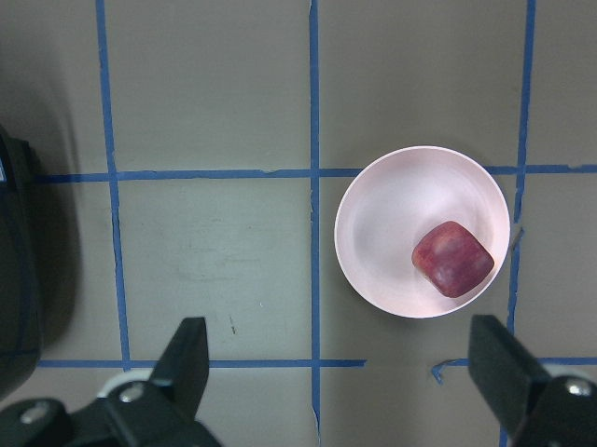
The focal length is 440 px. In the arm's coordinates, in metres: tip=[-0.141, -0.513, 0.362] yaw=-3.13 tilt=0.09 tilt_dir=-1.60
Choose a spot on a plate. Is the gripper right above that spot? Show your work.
Plate: pixel (381, 224)
Going straight down, the gripper lands at: (322, 217)
Offset right in the picture ≈ 0.070 m
Offset up in the picture ≈ -0.009 m
Picture right, in the arm's axes = (cos(yaw), sin(yaw)) = (cos(-3.13), sin(-3.13)) = (-1.000, -0.012)
Picture up, in the arm's axes = (-sin(yaw), cos(yaw)) = (0.012, -1.000)
Move = offset right × picture right + offset up × picture up = 0.070 × (-1.000, -0.012) + (-0.009) × (0.012, -1.000) = (-0.070, 0.008) m
Target = tip + move = (-0.141, -0.513) + (-0.070, 0.008) = (-0.211, -0.505) m
Length of the move = √((-0.070)² + 0.008²) = 0.070 m
Lined up (within 0.02 m)? 0.070 ≥ 0.02, so no
